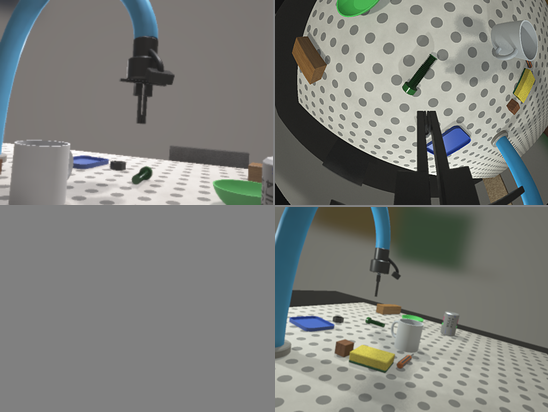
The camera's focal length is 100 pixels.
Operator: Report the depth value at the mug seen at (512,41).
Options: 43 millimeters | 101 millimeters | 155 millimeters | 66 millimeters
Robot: 101 millimeters
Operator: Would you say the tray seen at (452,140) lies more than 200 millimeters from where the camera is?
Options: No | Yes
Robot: Yes
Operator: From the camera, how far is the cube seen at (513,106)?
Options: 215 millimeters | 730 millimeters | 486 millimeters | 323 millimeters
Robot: 215 millimeters
